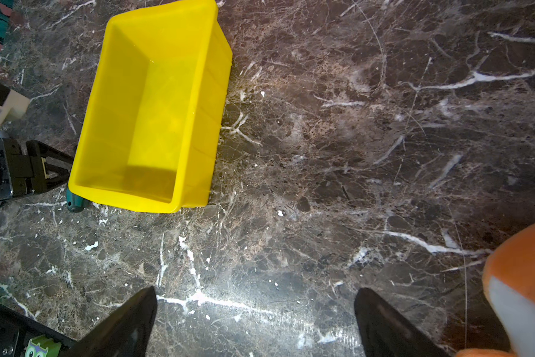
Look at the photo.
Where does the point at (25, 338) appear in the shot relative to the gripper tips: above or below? below
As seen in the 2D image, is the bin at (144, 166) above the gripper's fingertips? yes
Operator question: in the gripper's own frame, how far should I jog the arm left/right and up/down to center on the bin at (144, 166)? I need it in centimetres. 17.0 centimeters to the left and 3.5 centimeters down
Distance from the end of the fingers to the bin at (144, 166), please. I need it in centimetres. 28.9 centimeters
